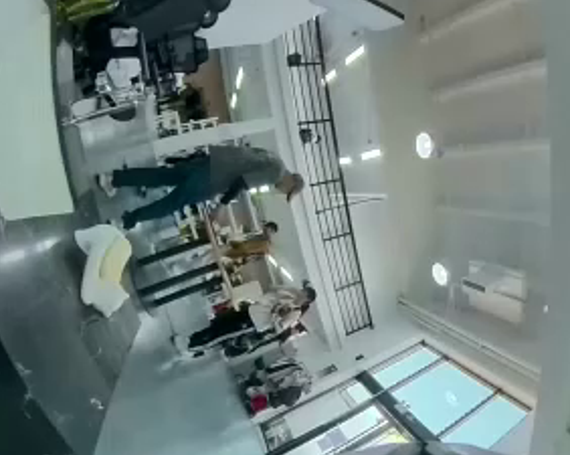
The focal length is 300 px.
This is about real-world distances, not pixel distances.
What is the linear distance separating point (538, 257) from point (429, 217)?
322.2cm

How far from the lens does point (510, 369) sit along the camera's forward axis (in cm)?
428.1

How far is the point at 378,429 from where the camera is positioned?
4.752m

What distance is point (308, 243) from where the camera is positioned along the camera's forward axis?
7275 millimetres

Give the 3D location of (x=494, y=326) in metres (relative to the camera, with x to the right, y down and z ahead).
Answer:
(4.437, 2.104, 5.279)

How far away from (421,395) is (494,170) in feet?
16.634

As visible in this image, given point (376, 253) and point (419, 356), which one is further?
point (376, 253)

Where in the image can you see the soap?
(104,269)

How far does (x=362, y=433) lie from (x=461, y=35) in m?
8.674

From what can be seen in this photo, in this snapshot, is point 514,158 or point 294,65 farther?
point 294,65

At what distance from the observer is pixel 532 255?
15.036 ft

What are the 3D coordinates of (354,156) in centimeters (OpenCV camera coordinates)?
(160.1, -175.8, 744.5)

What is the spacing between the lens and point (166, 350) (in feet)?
10.344

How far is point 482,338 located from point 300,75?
716.0cm

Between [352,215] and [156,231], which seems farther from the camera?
[352,215]

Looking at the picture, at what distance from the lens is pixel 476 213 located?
5997 millimetres

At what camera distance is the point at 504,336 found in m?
4.869

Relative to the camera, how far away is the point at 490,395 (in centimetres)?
428.5
